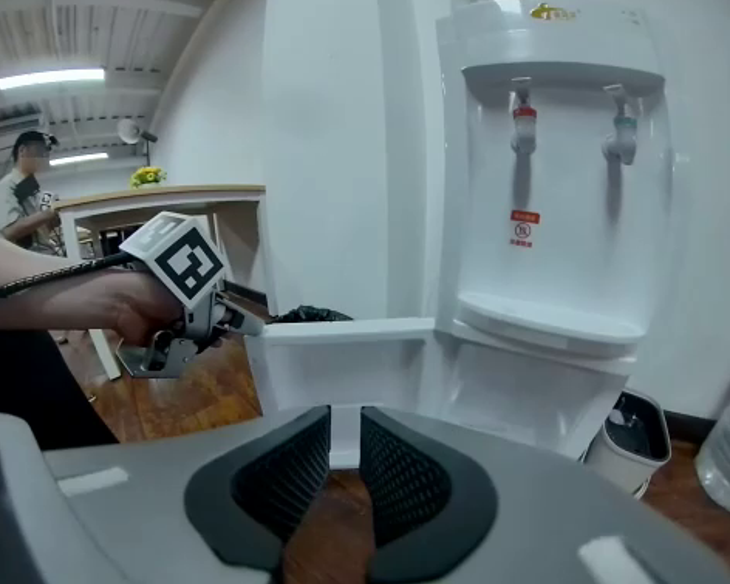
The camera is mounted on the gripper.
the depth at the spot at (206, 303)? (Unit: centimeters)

20.4 centimetres.

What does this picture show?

A gripper's view of a white water dispenser with a red tap and a bluish-green tap, with a hand wearing a marker-covered device on the left and a person near a table in the background.

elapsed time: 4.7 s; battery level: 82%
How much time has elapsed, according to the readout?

The elapsed time is 4.7 s.

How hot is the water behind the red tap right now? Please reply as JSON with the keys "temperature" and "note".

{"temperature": null, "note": "The photo can't show how hot the water is, so I can't tell."}

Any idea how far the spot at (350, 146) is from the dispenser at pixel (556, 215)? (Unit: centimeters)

47.6 centimetres.

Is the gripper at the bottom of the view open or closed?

Slightly open.

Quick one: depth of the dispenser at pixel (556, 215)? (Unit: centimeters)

22.5 centimetres.

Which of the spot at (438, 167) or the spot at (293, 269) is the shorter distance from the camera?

The spot at (438, 167).

